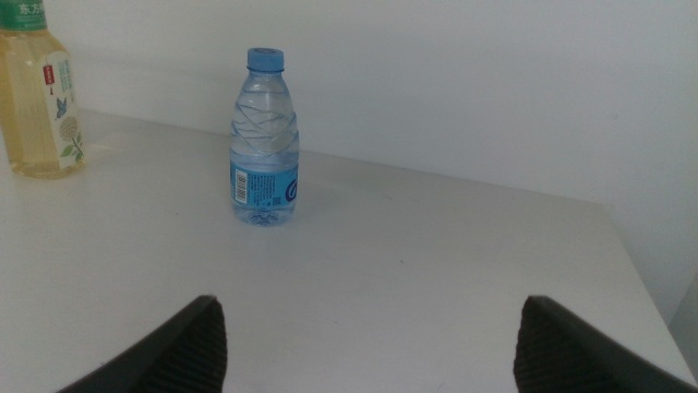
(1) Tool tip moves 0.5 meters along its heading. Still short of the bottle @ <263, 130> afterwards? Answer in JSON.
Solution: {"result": false}
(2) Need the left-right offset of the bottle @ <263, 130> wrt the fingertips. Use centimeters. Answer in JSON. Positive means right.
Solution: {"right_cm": -8.5}
